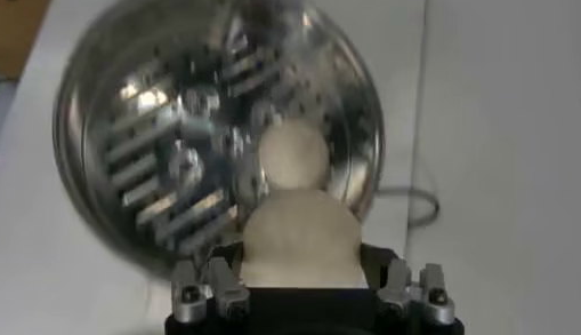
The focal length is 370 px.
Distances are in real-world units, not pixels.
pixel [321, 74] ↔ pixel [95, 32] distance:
23.0 centimeters.
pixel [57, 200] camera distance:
48.0 centimeters.
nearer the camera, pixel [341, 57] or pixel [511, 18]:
Pixel [341, 57].
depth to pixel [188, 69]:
40.8 centimeters.
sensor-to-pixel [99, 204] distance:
34.4 centimeters.
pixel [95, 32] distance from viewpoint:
32.2 centimeters.
